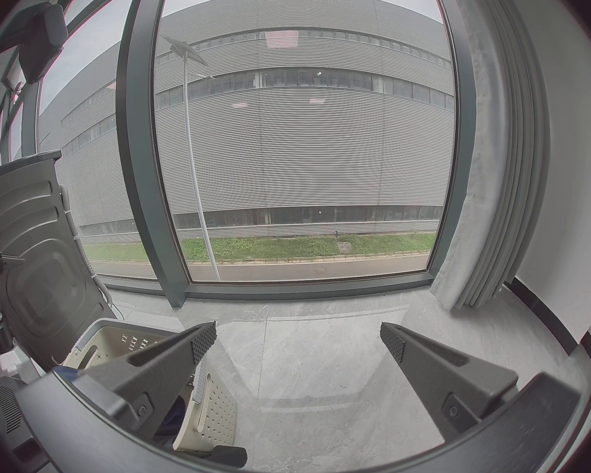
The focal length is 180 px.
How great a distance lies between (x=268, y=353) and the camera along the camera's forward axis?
0.613 meters

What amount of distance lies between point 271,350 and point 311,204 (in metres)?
0.624

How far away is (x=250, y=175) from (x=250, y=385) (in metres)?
0.792

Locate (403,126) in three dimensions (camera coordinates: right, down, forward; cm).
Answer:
(47.1, -47.4, 62.5)

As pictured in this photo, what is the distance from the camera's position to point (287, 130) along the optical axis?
630 millimetres

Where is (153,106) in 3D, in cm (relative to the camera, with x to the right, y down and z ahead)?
(-61.6, -56.9, 53.0)

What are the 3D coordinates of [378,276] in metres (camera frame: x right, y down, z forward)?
(0.469, 0.229, 0.938)

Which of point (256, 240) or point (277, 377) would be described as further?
point (256, 240)

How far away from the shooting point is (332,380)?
0.504 meters

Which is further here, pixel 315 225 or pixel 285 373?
pixel 315 225

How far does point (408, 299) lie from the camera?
0.822 m

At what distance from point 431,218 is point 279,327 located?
0.945m

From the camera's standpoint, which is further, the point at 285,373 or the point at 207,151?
the point at 207,151

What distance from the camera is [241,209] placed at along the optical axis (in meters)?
0.762

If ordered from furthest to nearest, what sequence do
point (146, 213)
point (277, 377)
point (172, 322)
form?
1. point (172, 322)
2. point (146, 213)
3. point (277, 377)

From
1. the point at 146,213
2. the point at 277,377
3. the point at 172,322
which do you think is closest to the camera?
the point at 277,377

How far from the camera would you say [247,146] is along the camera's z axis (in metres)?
0.649

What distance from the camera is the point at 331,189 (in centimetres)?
74.0

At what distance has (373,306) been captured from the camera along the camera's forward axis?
810mm

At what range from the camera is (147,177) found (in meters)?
0.591

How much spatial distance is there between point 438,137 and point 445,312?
862 millimetres

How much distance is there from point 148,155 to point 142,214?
0.257 metres

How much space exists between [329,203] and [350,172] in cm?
16.4
